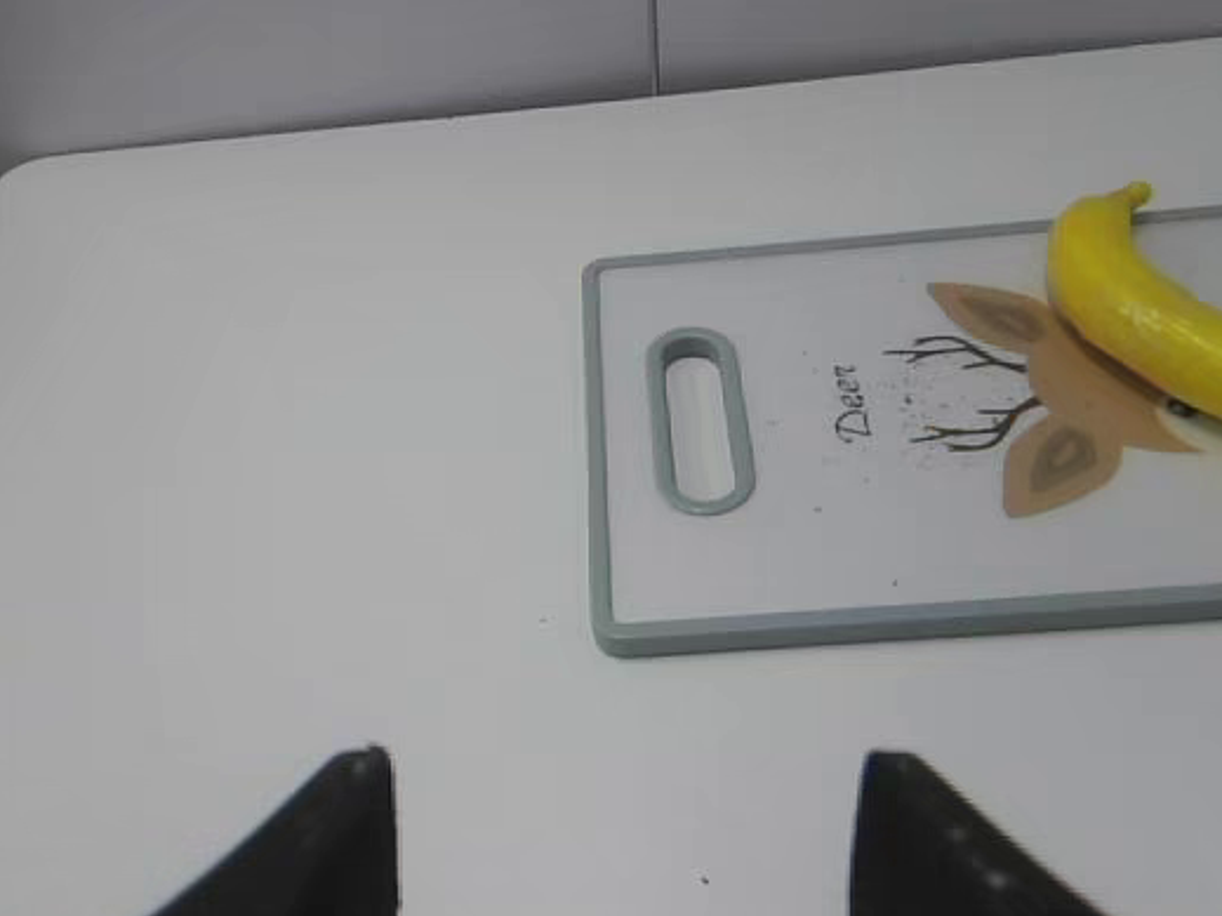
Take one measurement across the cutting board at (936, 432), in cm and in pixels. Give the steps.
Actual size ≈ 24.5 cm
Edges: (589, 455), (1197, 416)
Size in the image = √((1197 − 589)² + (455 − 416)²) = 609 px
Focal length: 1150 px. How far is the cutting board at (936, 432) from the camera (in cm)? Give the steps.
Depth = focal length × actual size / size in the image = 1150 × 24.5 / 609 = 46.3 cm
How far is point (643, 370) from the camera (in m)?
0.511
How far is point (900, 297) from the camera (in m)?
0.530
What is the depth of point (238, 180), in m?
0.646
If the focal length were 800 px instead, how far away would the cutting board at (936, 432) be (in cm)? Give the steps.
Depth = focal length × actual size / size in the image = 800 × 24.5 / 609 = 32.2 cm
